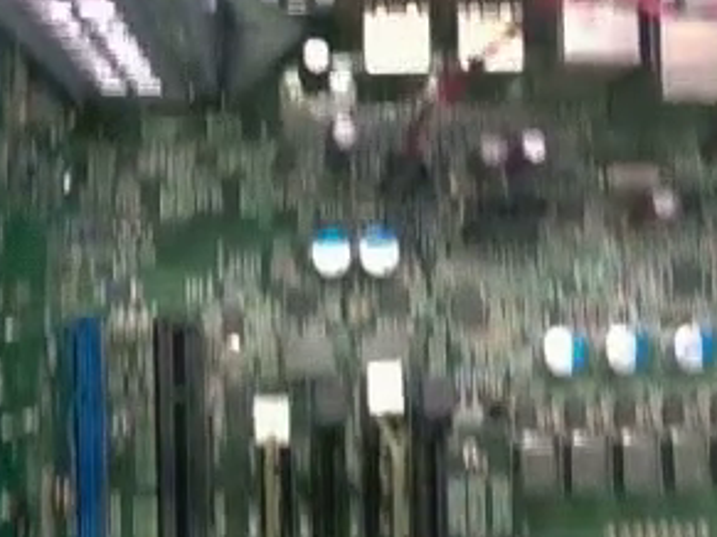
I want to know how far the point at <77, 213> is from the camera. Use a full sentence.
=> The point at <77, 213> sits 19.6 centimetres from the camera.
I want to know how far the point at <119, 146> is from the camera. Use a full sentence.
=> The point at <119, 146> sits 19.8 centimetres from the camera.
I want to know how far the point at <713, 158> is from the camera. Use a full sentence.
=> The point at <713, 158> sits 20.3 centimetres from the camera.
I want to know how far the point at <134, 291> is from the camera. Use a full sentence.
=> The point at <134, 291> sits 19.5 centimetres from the camera.
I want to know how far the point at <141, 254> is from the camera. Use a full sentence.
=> The point at <141, 254> sits 19.6 centimetres from the camera.
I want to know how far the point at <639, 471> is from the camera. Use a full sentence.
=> The point at <639, 471> sits 19.5 centimetres from the camera.
